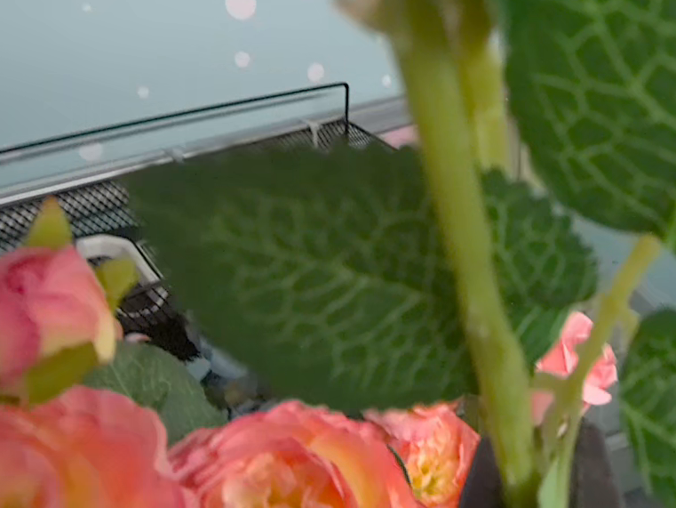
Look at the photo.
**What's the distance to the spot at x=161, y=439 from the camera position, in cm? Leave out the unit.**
17.3

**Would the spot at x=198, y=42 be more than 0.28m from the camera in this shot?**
yes

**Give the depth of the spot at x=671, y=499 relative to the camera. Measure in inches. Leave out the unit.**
2.9

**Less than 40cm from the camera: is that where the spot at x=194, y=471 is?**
yes

